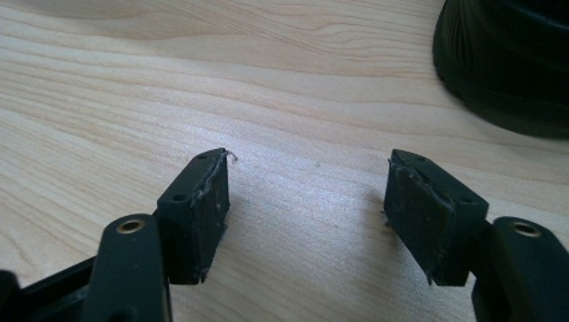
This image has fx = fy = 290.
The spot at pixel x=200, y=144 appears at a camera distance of 121 millimeters.
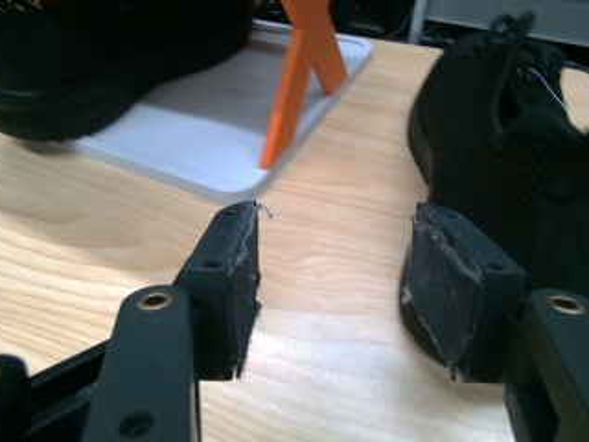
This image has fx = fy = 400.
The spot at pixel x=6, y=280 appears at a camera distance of 231 millimeters.
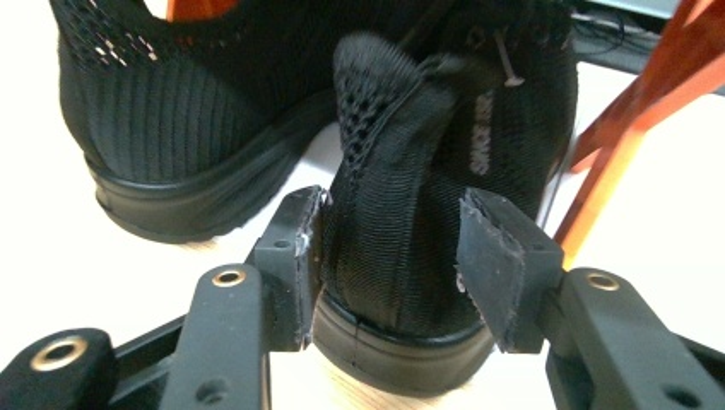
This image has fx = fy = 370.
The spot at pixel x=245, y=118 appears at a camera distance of 174 millimeters.
